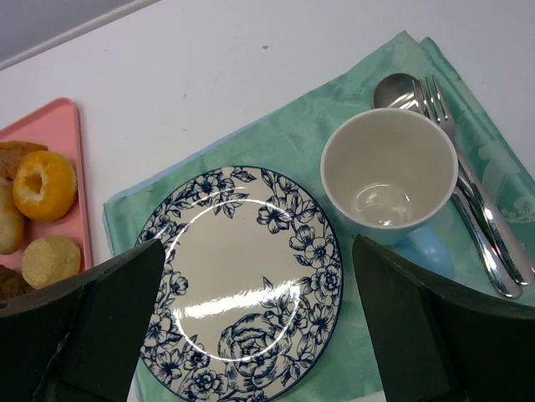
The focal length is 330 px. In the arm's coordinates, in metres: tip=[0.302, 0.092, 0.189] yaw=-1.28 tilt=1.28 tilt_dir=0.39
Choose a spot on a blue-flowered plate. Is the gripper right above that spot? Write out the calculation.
Blue-flowered plate: pixel (247, 305)
Going straight down, the gripper lands at: (321, 289)
Error right in the image ≈ -0.069 m
Error up in the image ≈ -0.010 m
Image right, in the arm's axes = (cos(yaw), sin(yaw)) = (cos(-1.28), sin(-1.28)) = (0.287, -0.958)
Image up, in the arm's axes = (-sin(yaw), cos(yaw)) = (0.958, 0.287)
Move = error right × image right + error up × image up = -0.069 × (0.287, -0.958) + (-0.010) × (0.958, 0.287) = (-0.029, 0.063) m
Goal = tip + move = (0.302, 0.092) + (-0.029, 0.063) = (0.273, 0.155) m
Distance to move = √((-0.029)² + 0.063²) = 0.069 m
Lined up (within 0.02 m)? 0.069 ≥ 0.02, so no
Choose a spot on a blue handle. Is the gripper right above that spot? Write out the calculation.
Blue handle: pixel (422, 247)
Going straight down, the gripper lands at: (321, 289)
Error right in the image ≈ 0.076 m
Error up in the image ≈ 0.011 m
Image right, in the arm's axes = (cos(yaw), sin(yaw)) = (cos(-1.28), sin(-1.28)) = (0.287, -0.958)
Image up, in the arm's axes = (-sin(yaw), cos(yaw)) = (0.958, 0.287)
Move = error right × image right + error up × image up = 0.076 × (0.287, -0.958) + 0.011 × (0.958, 0.287) = (0.032, -0.070) m
Goal = tip + move = (0.302, 0.092) + (0.032, -0.070) = (0.334, 0.022) m
Distance to move = √(0.032² + (-0.070)²) = 0.077 m
Lined up (within 0.02 m)? 0.077 ≥ 0.02, so no
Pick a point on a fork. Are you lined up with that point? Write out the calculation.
Fork: pixel (519, 267)
Going straight down, the gripper lands at: (321, 289)
Error right in the image ≈ 0.151 m
Error up in the image ≈ 0.008 m
Image right, in the arm's axes = (cos(yaw), sin(yaw)) = (cos(-1.28), sin(-1.28)) = (0.287, -0.958)
Image up, in the arm's axes = (-sin(yaw), cos(yaw)) = (0.958, 0.287)
Move = error right × image right + error up × image up = 0.151 × (0.287, -0.958) + 0.008 × (0.958, 0.287) = (0.051, -0.142) m
Goal = tip + move = (0.302, 0.092) + (0.051, -0.142) = (0.353, -0.050) m
Distance to move = √(0.051² + (-0.142)²) = 0.151 m
Lined up (within 0.02 m)? 0.151 ≥ 0.02, so no
